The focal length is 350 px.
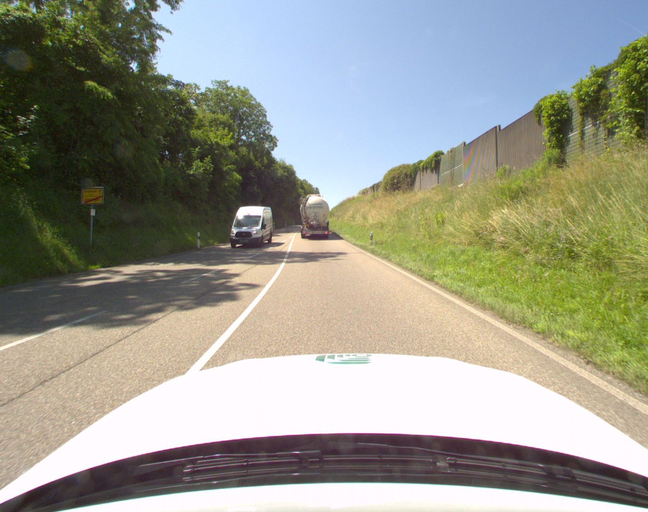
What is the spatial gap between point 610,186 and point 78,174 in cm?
2030

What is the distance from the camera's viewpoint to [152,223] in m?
20.7

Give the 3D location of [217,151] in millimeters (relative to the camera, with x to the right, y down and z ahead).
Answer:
(-9508, -9315, 30915)

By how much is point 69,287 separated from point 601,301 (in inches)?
482

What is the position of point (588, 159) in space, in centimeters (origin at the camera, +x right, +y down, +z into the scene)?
(883, -317, 1092)

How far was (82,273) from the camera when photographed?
1251 cm

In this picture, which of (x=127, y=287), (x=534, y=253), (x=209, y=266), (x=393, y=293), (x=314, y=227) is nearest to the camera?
(x=393, y=293)

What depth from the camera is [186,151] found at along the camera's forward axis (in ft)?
96.0

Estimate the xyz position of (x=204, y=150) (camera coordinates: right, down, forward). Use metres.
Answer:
(-10.65, -9.45, 30.97)

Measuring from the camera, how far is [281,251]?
64.0 ft

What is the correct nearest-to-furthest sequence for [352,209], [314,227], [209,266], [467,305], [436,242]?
1. [467,305]
2. [209,266]
3. [436,242]
4. [314,227]
5. [352,209]

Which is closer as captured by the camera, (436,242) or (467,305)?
(467,305)

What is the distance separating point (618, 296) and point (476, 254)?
5.66 metres

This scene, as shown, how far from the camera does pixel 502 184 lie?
544 inches

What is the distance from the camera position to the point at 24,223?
1243cm

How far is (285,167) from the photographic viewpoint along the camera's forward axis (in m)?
71.0

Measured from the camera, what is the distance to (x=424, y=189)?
30449mm

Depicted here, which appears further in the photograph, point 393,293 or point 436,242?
point 436,242

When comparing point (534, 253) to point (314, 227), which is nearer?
point (534, 253)

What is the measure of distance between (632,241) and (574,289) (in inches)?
51.2

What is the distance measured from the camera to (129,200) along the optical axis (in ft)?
70.6

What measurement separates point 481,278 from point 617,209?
319 cm

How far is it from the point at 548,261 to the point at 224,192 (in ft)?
104
